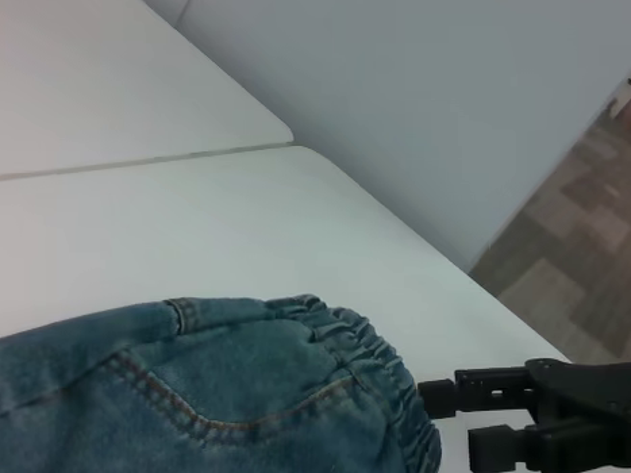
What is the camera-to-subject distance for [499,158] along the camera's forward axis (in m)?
0.706

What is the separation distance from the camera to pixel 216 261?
49.7cm

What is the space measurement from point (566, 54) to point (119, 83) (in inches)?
13.86

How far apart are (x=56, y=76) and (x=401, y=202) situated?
324 mm

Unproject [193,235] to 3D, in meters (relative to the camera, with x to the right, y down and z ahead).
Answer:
(-0.075, 0.000, 0.507)

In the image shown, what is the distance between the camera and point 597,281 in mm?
3031

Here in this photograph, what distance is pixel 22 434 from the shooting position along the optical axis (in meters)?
0.303

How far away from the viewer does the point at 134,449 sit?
323 millimetres

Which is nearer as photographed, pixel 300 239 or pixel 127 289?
pixel 127 289

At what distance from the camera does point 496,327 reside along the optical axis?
641 millimetres

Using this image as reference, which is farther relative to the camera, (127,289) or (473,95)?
(473,95)

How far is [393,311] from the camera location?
0.571 meters

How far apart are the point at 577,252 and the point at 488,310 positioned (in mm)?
2675

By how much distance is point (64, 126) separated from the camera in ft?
1.735

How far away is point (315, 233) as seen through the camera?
60.4 centimetres

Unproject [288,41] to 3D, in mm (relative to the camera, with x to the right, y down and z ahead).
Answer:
(-25, -182, 771)

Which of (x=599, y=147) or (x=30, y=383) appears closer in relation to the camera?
(x=30, y=383)

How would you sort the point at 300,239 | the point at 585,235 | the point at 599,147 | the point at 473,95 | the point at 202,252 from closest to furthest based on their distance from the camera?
the point at 202,252, the point at 300,239, the point at 473,95, the point at 585,235, the point at 599,147

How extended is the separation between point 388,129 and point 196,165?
0.730 feet

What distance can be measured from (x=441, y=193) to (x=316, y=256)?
0.203 meters

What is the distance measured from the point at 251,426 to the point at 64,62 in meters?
0.369

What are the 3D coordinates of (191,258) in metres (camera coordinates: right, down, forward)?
(-0.073, 0.013, 0.484)

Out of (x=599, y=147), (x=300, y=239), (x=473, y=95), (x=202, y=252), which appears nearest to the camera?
(x=202, y=252)
